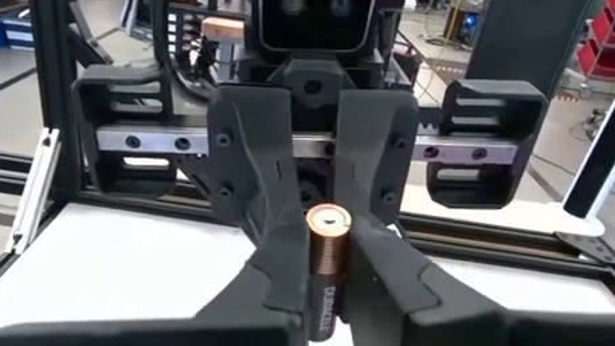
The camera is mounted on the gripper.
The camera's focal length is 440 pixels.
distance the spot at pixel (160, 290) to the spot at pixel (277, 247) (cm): 42.8
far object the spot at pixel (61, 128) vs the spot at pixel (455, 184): spot at pixel (61, 128)
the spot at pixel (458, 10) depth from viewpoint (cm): 433.2
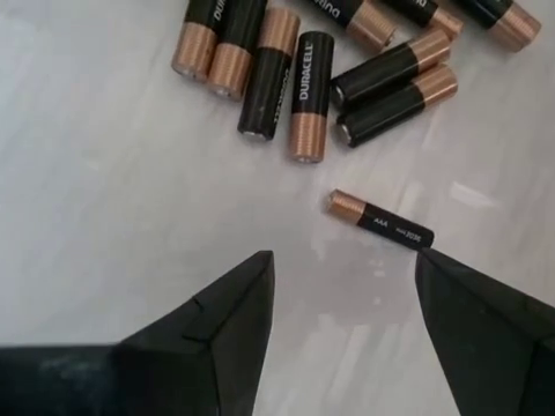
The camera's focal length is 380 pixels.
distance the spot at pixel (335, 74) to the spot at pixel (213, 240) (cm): 8.3
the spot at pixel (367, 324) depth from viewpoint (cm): 14.6
